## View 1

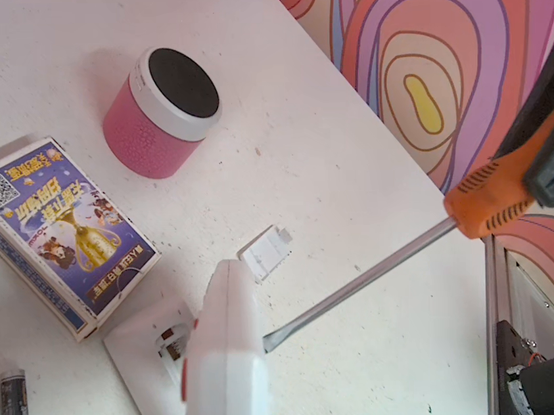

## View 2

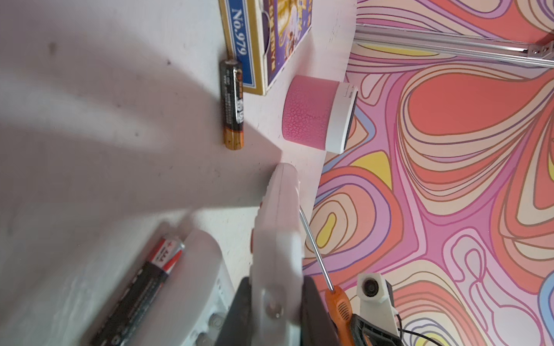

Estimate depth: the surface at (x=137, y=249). 3.9 inches
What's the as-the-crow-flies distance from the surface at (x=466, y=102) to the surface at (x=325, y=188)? 16.1 inches
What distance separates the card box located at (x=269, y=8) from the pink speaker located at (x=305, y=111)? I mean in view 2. 4.6 inches
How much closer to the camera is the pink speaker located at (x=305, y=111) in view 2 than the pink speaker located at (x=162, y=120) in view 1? 1.6 inches
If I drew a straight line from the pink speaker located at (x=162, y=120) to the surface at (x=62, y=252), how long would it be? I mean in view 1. 3.8 inches
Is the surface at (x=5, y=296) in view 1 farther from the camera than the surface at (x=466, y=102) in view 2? No
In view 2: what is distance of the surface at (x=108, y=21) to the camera 2.5 inches
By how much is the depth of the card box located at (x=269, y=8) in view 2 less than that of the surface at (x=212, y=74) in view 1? 12.4 inches
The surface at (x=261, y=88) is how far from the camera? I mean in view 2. 5.0 inches
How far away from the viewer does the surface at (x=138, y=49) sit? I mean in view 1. 14.2 inches
